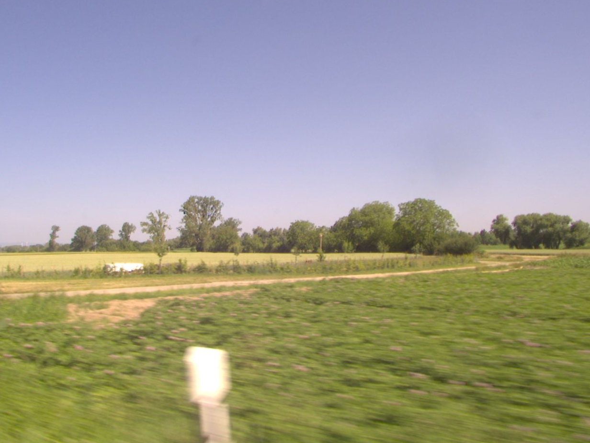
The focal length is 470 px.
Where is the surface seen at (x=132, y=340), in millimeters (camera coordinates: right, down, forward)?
(-3058, 2151, 8476)

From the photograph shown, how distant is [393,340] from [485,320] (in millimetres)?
5385

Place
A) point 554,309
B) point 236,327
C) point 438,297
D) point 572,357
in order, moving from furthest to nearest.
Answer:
point 438,297
point 554,309
point 236,327
point 572,357

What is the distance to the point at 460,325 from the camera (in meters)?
10.9

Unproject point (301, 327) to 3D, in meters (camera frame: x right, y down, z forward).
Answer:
(0.11, 1.91, 8.83)

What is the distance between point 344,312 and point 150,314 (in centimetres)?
469

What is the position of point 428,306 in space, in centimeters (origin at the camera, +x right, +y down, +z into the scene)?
(412, 257, 1518)

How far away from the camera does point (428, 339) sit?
8250mm

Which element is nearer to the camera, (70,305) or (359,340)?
(359,340)

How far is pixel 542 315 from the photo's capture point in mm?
13856

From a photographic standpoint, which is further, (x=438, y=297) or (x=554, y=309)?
(x=438, y=297)

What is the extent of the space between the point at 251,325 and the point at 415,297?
9.99 metres

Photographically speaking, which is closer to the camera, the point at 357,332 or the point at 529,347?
the point at 529,347

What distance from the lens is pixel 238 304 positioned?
1309 cm

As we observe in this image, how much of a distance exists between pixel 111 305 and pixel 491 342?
40.5 feet

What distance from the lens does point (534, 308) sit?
1515 centimetres

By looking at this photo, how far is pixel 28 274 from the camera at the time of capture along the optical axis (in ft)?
123

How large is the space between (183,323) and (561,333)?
7422 millimetres

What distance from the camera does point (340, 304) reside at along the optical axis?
562 inches

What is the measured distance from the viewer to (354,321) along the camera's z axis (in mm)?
10673

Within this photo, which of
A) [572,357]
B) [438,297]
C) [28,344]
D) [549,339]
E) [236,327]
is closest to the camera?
[28,344]

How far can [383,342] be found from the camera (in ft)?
27.2

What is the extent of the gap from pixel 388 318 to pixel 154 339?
214 inches
